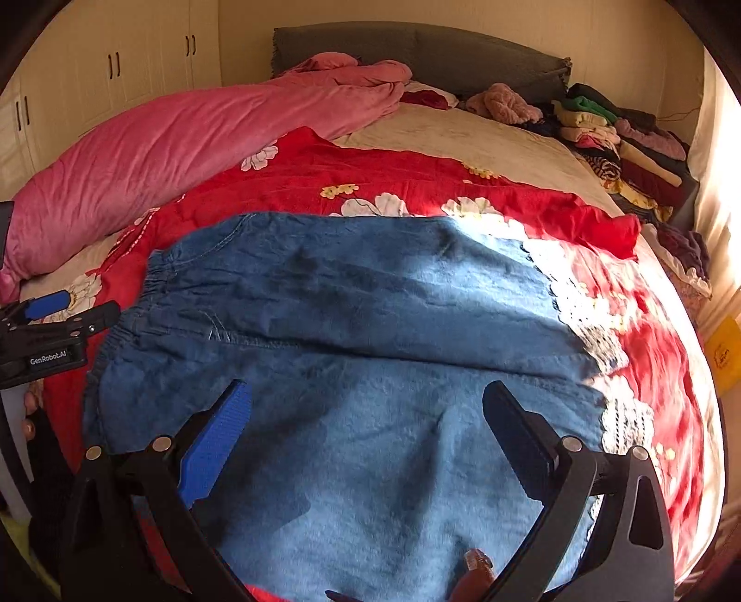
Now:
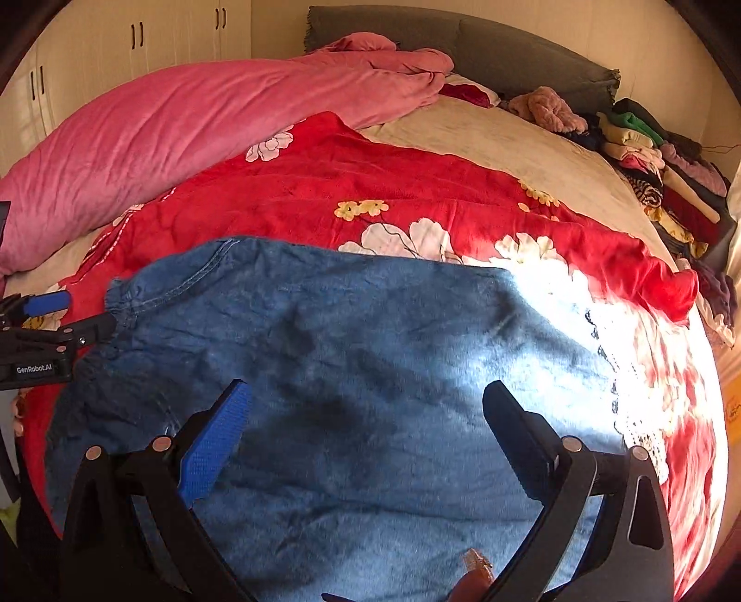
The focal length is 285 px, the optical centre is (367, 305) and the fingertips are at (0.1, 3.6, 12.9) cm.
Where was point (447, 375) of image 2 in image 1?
[407, 276]
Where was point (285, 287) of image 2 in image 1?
[294, 235]
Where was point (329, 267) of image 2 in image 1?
[321, 224]
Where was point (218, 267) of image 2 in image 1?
[241, 233]
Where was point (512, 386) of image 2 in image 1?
[458, 284]
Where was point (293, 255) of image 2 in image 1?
[296, 220]
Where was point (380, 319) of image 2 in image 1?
[358, 250]
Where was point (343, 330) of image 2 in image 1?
[335, 257]
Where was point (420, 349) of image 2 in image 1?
[388, 264]
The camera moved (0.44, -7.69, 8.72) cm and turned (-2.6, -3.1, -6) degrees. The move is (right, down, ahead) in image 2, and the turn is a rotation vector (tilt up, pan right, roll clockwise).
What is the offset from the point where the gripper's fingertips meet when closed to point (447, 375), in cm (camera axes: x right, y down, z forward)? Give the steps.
In image 1: (407, 276)
Lens distortion: small
Corrected for the turn = (407, 276) rotated by (2.6, 3.1, 6) degrees = (427, 268)
Parallax in y = 268 − 375 = -107 px
Pixels from centre = 268 − 305 = -37 px
Depth = (focal length × move down − pixels from centre × move ahead) ÷ parallax = (285 × (-7.69) − (-37) × 8.72) ÷ (-107) = (-2191.65 − (-322.64)) ÷ (-107) = -1869.01 ÷ (-107) = 17.5 cm
Right of the camera ≈ 5.2 cm
Down from the camera ≈ 4.6 cm
Offset = (right, down, depth) − fingertips = (5.2, 4.6, 17.5) − (0.1, 3.6, 12.9) = (5.1, 1.0, 4.6) cm
Would closing now pinch that exact spot? no
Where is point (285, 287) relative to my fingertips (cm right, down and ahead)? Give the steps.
In image 1: (294, 235)
Lens distortion: small
Corrected for the turn = (294, 235) rotated by (2.6, 3.1, 6) degrees = (318, 216)
Parallax in y = 216 − 287 = -71 px
Pixels from centre = 216 − 305 = -89 px
Depth = (focal length × move down − pixels from centre × move ahead) ÷ parallax = (285 × (-7.69) − (-89) × 8.72) ÷ (-71) = (-2191.65 − (-776.08)) ÷ (-71) = -1415.57 ÷ (-71) = 19.9 cm
Right of the camera ≈ -5.9 cm
Down from the camera ≈ -1.2 cm
Offset = (right, down, depth) − fingertips = (-5.9, -1.2, 19.9) − (0.1, 3.6, 12.9) = (-6.0, -4.8, 7.0) cm
Would closing now pinch that exact spot? no
